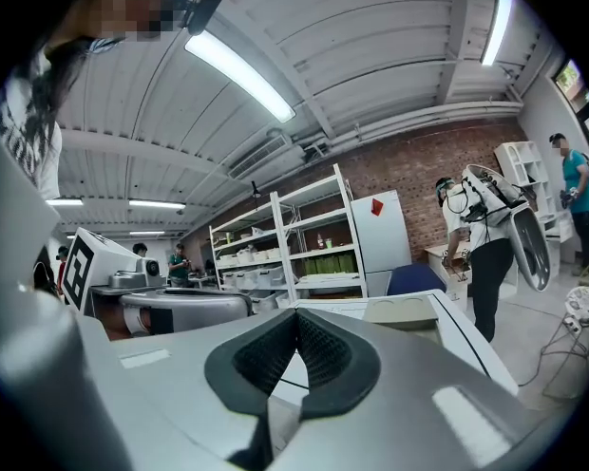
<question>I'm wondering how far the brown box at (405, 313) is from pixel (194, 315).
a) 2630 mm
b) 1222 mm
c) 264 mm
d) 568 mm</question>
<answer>d)</answer>
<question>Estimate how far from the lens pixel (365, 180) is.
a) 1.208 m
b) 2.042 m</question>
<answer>b)</answer>
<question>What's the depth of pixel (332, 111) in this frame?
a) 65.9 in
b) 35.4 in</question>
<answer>a)</answer>
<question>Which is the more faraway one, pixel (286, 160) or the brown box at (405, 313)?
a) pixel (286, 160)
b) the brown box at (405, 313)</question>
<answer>a)</answer>
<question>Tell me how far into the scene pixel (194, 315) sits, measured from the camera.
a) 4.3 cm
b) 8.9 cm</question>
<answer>b)</answer>
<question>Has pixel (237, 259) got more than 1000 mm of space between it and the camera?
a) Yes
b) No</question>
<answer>a)</answer>
